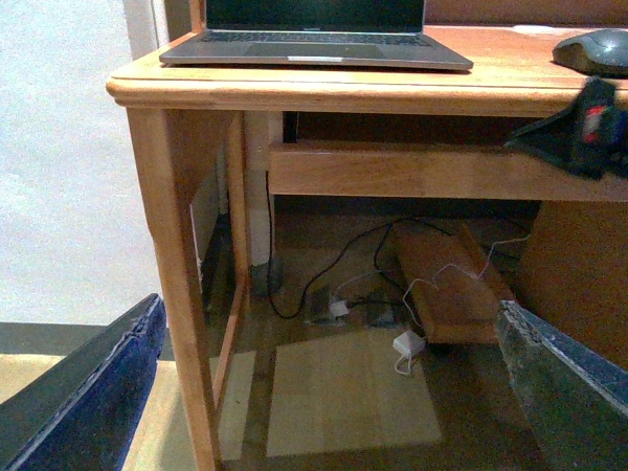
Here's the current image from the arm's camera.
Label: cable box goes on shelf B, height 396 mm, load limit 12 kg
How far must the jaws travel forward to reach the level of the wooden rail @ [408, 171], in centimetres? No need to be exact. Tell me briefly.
28 cm along the approach axis.

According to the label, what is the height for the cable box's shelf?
396 mm

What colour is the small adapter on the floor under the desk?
White

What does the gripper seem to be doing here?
Approaching a desk

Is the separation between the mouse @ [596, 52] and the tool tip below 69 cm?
Yes.

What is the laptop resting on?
The laptop is resting on top of a wooden desk.

